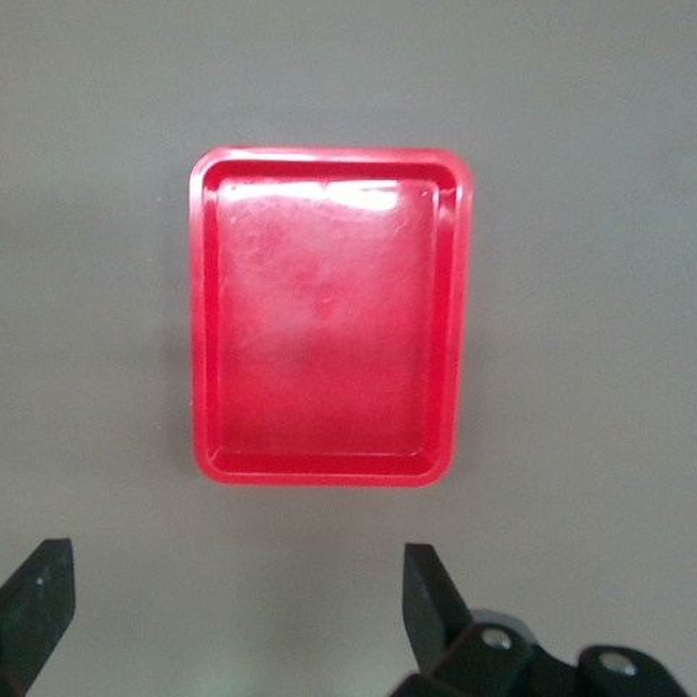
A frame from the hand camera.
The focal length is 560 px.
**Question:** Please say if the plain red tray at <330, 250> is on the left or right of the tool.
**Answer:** right

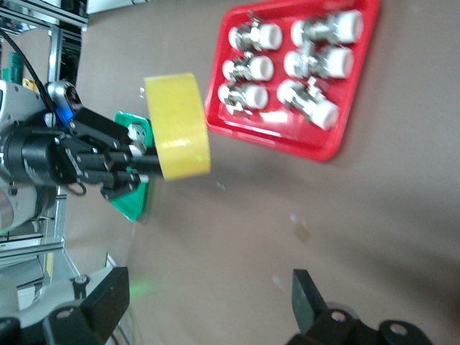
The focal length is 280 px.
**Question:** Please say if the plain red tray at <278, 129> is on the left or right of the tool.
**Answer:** right

